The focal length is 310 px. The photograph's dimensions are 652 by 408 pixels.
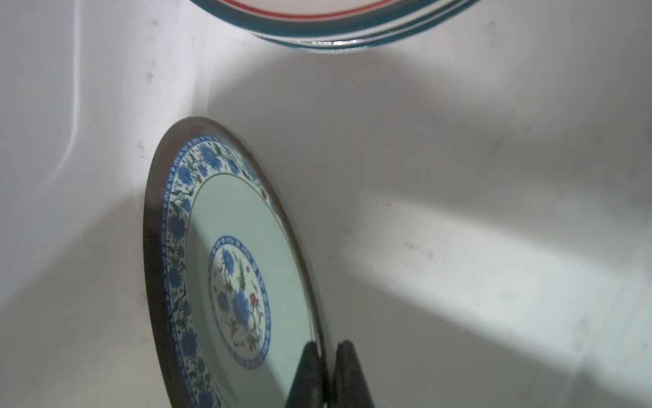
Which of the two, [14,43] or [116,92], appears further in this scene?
[116,92]

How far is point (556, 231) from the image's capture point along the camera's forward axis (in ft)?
0.379

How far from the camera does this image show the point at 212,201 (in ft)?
0.469

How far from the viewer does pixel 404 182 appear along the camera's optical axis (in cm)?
13.1

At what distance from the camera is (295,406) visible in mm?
73

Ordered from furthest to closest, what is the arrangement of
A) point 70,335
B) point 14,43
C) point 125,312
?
point 125,312, point 70,335, point 14,43

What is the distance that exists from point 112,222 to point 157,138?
0.167 feet

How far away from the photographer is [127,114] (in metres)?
0.163

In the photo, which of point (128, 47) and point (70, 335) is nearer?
point (128, 47)

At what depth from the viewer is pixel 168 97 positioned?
0.537 ft

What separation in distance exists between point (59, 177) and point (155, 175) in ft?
0.133

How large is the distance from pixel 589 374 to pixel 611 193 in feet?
0.215

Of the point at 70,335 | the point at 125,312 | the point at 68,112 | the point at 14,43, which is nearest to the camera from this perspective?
the point at 14,43

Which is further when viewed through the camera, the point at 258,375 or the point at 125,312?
the point at 125,312

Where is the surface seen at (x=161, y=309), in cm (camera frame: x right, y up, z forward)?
(-9.4, -5.5, 18.6)

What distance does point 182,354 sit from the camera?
177 millimetres

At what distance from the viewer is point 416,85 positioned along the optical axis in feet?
0.394

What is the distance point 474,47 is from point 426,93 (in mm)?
22

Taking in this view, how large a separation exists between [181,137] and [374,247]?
0.097 m

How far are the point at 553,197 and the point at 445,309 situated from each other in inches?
2.34

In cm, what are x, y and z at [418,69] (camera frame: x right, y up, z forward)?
(3.6, 4.9, 11.8)

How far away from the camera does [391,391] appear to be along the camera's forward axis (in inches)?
6.18

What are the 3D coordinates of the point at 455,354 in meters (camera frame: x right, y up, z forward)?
(0.056, -0.060, 0.141)
